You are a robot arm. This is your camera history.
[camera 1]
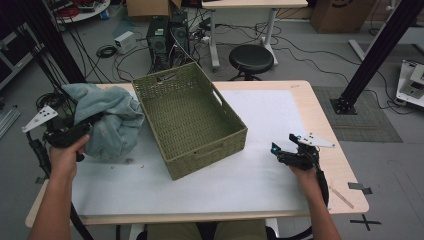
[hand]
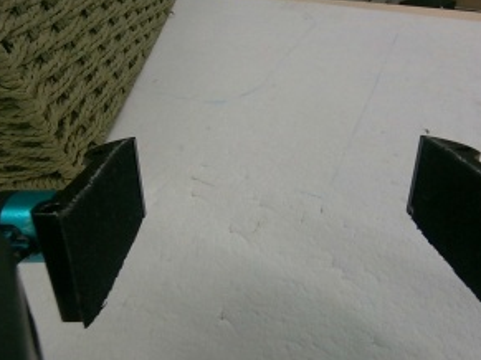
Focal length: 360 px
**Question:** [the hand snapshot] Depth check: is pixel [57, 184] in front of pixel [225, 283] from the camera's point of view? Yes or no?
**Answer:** No

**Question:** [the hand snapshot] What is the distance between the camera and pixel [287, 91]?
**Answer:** Around 240 mm.

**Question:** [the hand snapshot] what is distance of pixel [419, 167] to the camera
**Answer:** Depth: 100 mm.

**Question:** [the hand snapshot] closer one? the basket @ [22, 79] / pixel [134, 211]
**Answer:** Pretty sure it's pixel [134, 211].

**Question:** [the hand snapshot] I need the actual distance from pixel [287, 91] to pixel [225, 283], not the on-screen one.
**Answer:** 145 mm

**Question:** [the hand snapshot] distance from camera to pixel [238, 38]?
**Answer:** It's about 307 mm away.

